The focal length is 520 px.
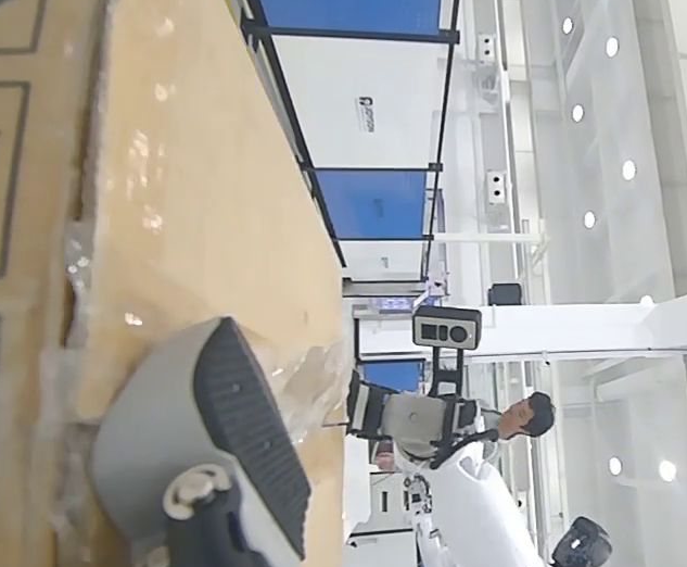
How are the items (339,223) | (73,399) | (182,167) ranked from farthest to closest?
(339,223) → (182,167) → (73,399)

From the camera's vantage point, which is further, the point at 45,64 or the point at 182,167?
the point at 182,167

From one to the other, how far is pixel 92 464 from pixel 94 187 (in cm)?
4.6

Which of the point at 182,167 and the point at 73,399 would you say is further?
the point at 182,167

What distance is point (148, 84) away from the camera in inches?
4.73

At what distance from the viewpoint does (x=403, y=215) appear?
4.664 meters

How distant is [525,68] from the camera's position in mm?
6498

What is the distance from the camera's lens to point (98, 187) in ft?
0.332

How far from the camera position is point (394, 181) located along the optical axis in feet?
13.742

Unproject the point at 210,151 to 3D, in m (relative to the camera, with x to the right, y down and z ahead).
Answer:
(-0.034, -0.035, 0.155)

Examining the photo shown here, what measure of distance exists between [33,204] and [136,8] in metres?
0.044

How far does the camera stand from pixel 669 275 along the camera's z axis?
4.397 meters

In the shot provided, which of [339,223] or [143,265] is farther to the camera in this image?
[339,223]

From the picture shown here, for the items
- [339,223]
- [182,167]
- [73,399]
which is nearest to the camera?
[73,399]

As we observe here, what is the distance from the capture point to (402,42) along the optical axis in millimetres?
2921

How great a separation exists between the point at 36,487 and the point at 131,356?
25 mm

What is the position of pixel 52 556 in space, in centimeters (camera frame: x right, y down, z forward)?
(-4.5, 4.2, 8.9)

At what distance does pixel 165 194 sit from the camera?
0.415 feet

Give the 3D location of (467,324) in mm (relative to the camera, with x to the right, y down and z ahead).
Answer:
(115, 37, 487)

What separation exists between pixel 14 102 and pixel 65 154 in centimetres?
1.1

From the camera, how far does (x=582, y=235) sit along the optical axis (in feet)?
19.476

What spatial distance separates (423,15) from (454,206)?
3.617m
